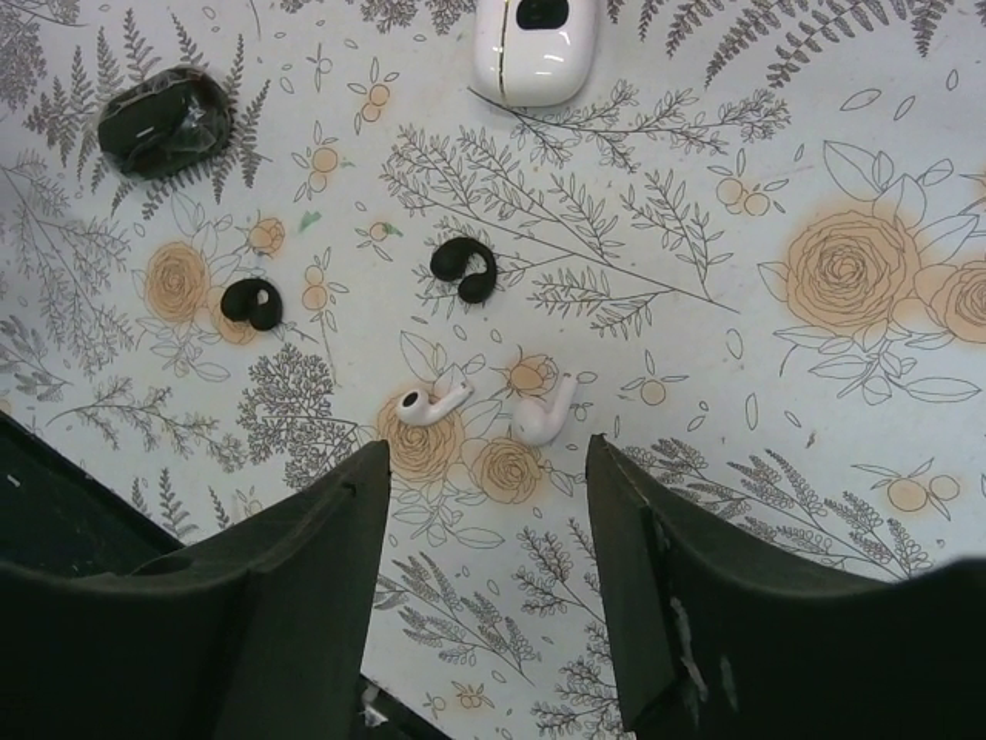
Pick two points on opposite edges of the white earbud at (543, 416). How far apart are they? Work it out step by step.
Actual size: about 2.7 cm
Opposite edges: (513, 435), (572, 399)
Apparent size = sqrt((572 - 513)^2 + (435 - 399)^2) = 69 px
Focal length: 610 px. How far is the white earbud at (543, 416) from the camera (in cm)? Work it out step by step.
Distance from the camera = focal length * actual size / apparent size = 610 * 2.7 / 69 = 23.9 cm
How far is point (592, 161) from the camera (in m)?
0.230
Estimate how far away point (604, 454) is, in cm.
13.4
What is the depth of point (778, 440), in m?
0.212
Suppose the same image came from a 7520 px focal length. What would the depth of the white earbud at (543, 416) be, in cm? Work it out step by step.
Distance from the camera = focal length * actual size / apparent size = 7520 * 2.7 / 69 = 294.3 cm
